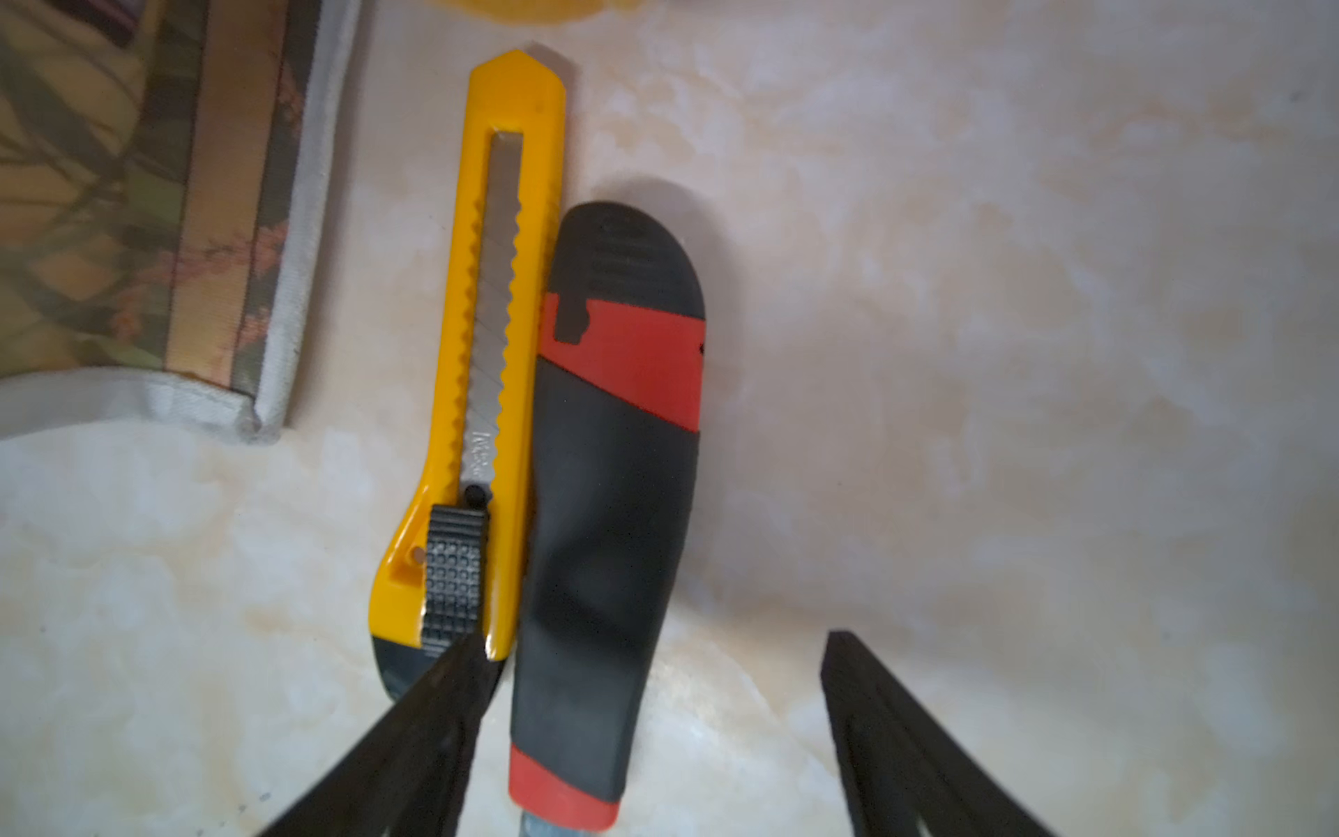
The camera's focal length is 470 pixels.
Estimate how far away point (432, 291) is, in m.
0.126
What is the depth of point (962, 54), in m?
0.111
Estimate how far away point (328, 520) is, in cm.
13.1
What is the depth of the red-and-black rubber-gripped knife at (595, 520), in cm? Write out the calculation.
Physical size ≈ 3.6 cm
Endpoints: (532, 516), (687, 528)
Apparent size = √((687 − 532)² + (528 − 516)²) = 155 px
Depth = focal length × physical size / apparent size = 470 × 3.6 / 155 = 10.9 cm
